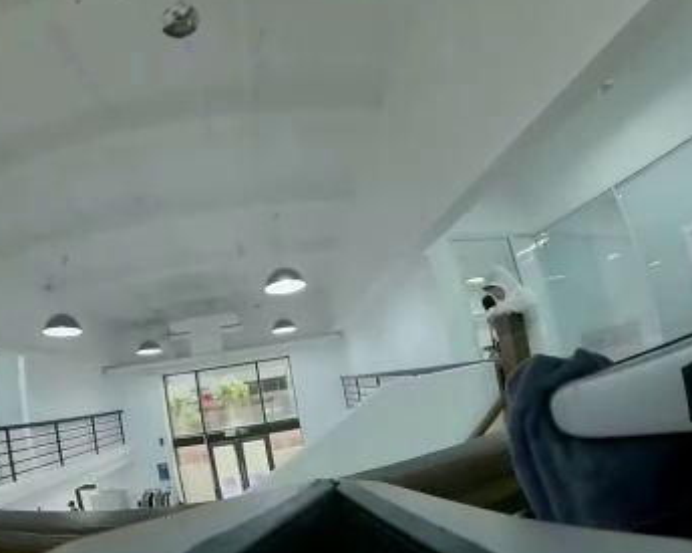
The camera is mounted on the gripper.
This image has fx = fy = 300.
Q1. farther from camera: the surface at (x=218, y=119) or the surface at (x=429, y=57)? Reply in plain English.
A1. The surface at (x=218, y=119), by depth.

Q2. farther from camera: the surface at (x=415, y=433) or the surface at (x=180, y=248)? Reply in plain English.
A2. The surface at (x=180, y=248), by depth.

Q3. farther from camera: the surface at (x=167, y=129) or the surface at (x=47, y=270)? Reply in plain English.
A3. The surface at (x=47, y=270), by depth.

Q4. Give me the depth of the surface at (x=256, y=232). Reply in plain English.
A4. Its depth is about 15.2 feet.

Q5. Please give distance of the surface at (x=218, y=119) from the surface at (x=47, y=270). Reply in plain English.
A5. 12.4 feet

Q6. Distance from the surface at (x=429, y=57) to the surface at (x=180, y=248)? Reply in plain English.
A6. Roughly 13.6 feet in a straight line.

